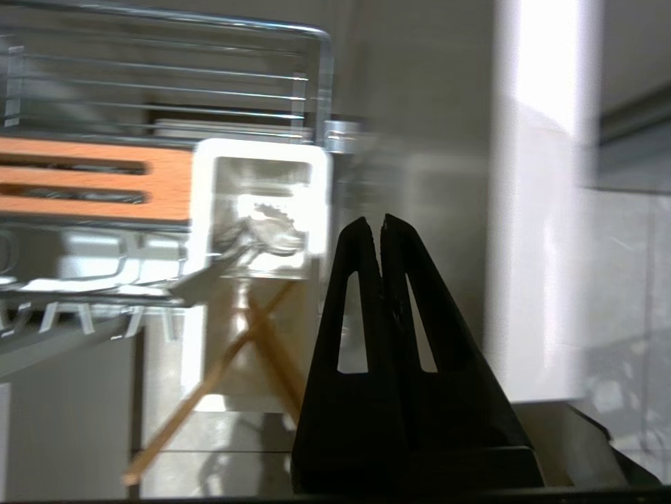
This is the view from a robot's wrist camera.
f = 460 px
A string stretched from the slotted wood strip seen at (42, 176) to the point at (211, 443) would measure 28.8in.
The depth of the slotted wood strip seen at (42, 176) is 11.4in.
The point at (140, 212) and the point at (120, 184) sit about 0.9in from each other.
